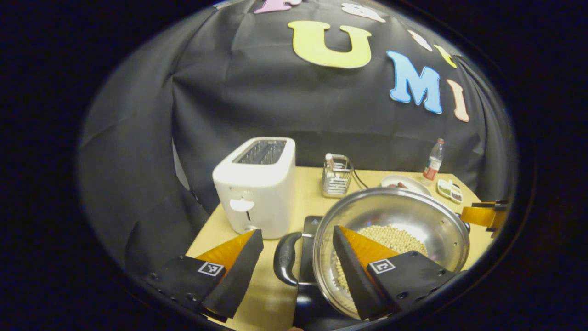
Question: Check whether the steel pot at (390, 207) lies at a greater depth than the white toaster at (257, 184). Answer yes or no.
Answer: yes

Question: Please tell me whether the spot at (263, 143) or the spot at (369, 248) is farther from the camera.
Answer: spot at (263, 143)

Question: Tell me how far into the scene the spot at (280, 134) sits, measured from the camera. In inches, please. Digits only.
Answer: 20.3

Question: What depth does the camera see the spot at (290, 130) at, in inches? Digits only.
Answer: 20.0

Question: Find the distance between the spot at (384, 115) and the camera. In inches, please. Digits only.
Answer: 18.3

